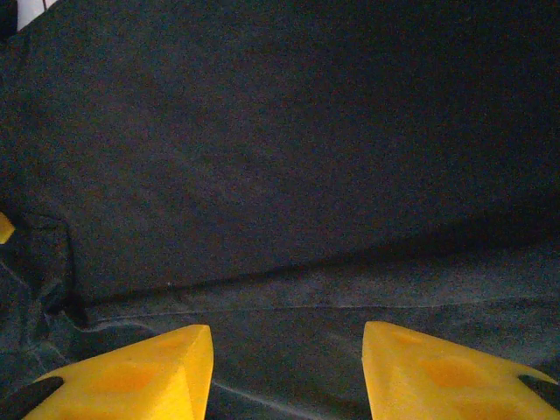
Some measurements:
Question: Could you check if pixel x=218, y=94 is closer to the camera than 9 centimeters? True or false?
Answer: False.

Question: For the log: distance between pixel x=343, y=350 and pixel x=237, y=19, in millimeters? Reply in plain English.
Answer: The Euclidean distance from pixel x=343, y=350 to pixel x=237, y=19 measures 184 millimeters.

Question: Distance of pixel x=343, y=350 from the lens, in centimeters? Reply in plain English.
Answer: Pixel x=343, y=350 appears at a camera distance of 18.1 centimeters.

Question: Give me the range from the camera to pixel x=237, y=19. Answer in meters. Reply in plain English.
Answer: The z-distance from the camera to pixel x=237, y=19 is 0.182 meters.

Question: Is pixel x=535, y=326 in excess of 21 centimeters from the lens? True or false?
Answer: False.

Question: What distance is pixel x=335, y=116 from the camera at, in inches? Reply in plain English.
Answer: The range from the camera to pixel x=335, y=116 is 6.5 inches.

